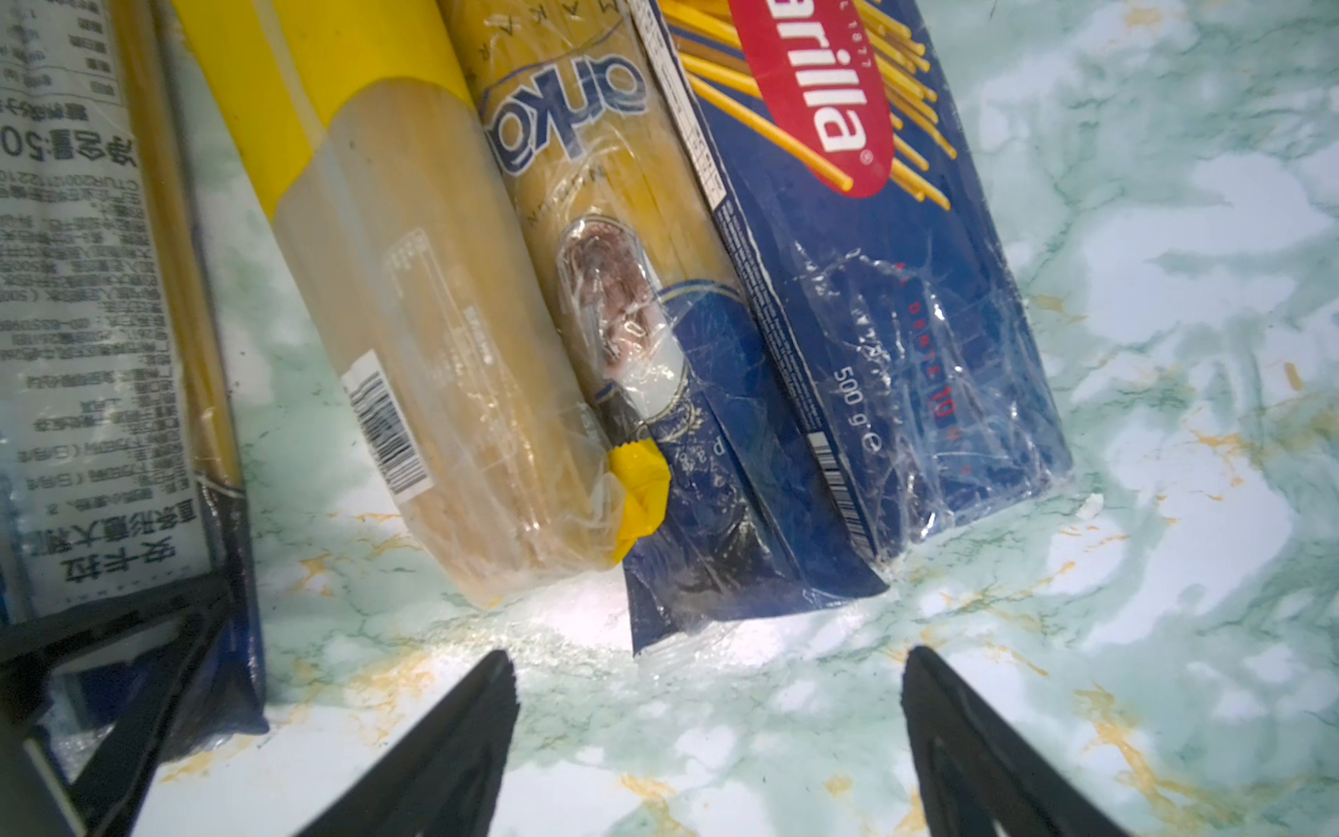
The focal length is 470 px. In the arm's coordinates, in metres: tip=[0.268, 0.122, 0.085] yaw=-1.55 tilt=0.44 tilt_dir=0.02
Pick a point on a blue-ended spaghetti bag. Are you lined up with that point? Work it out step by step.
Blue-ended spaghetti bag: at (724, 522)
Spot straight below the gripper: (702, 593)
Offset right in the picture ≈ 0.005 m
Offset up in the picture ≈ 0.020 m
Picture right, in the arm's axes = (cos(yaw), sin(yaw)) = (cos(-1.55), sin(-1.55)) = (0.021, -1.000)
Picture up, in the arm's axes = (-sin(yaw), cos(yaw)) = (1.000, 0.021)
Move = offset right × picture right + offset up × picture up = 0.005 × (0.021, -1.000) + 0.020 × (1.000, 0.021) = (0.020, -0.005) m
New position = tip + move = (0.268, 0.122) + (0.020, -0.005) = (0.288, 0.117) m
Length of the move = √(0.020² + (-0.005)²) = 0.021 m
Lined up (within 0.02 m)? 0.021 ≥ 0.02, so no
